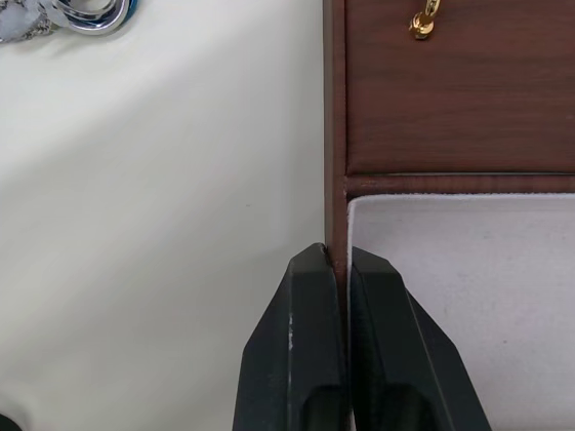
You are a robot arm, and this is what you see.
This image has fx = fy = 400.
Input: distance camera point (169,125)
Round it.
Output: Roughly 4 inches.
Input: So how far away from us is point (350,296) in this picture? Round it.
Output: Roughly 3 inches.
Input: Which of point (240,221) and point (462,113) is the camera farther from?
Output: Point (240,221).
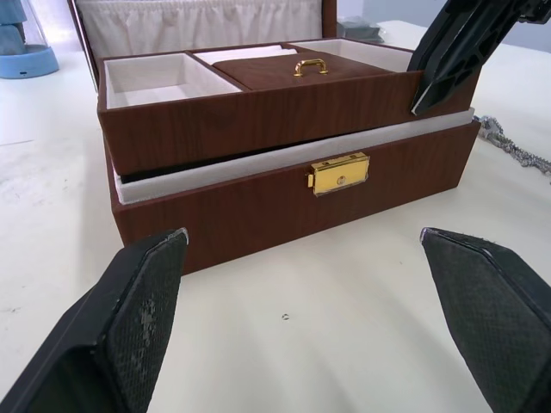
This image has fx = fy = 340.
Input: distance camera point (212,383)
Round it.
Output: Roughly 5 inches.
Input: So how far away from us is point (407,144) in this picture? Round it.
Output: Roughly 8 inches.
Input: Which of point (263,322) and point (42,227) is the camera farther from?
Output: Point (42,227).
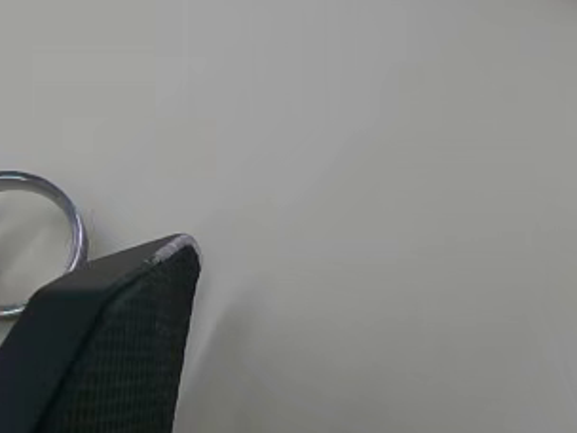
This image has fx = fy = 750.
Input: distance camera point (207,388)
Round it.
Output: Roughly 4 inches.
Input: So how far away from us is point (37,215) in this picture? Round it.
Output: Roughly 5 inches.
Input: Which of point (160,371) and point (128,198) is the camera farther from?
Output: Point (128,198).
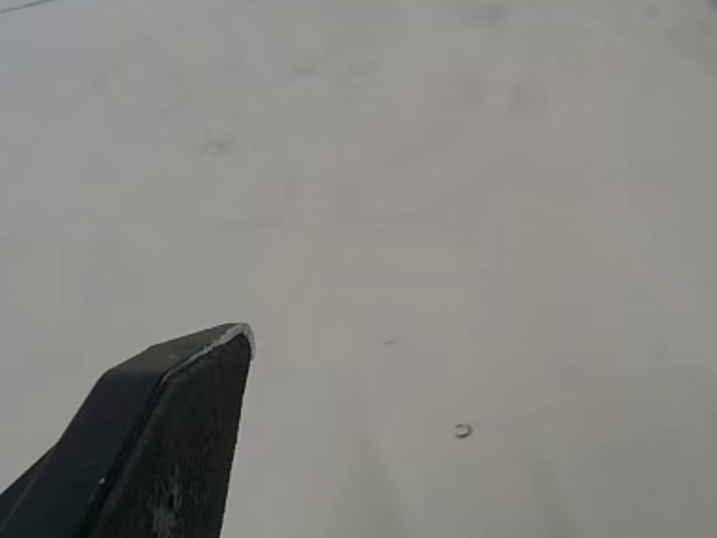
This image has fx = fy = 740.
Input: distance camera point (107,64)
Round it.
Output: Roughly 10 inches.
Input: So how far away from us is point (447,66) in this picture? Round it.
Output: Roughly 9 inches.
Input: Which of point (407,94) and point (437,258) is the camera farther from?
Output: Point (407,94).
